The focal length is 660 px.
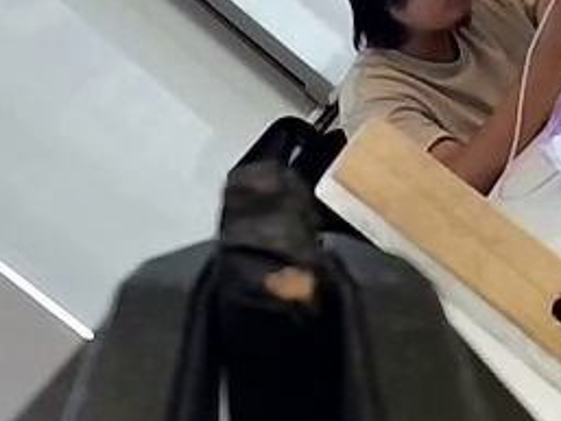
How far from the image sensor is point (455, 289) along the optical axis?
234 millimetres

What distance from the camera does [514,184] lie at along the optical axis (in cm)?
86.2

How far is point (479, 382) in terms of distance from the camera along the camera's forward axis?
0.229 ft

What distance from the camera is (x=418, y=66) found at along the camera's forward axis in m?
1.142

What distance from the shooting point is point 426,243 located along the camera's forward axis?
0.234 meters

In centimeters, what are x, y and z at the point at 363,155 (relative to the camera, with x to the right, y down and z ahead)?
(3.0, -2.0, 24.4)

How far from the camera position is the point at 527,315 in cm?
22.8

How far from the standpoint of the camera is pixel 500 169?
950 millimetres

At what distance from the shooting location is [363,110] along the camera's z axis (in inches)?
44.39

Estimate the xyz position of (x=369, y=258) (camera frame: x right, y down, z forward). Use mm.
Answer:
(12, 7, 90)

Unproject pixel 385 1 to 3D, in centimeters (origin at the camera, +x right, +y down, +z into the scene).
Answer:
(16.9, -33.9, 110.0)

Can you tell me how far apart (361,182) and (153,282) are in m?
0.165

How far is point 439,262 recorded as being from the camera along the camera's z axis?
0.232 metres
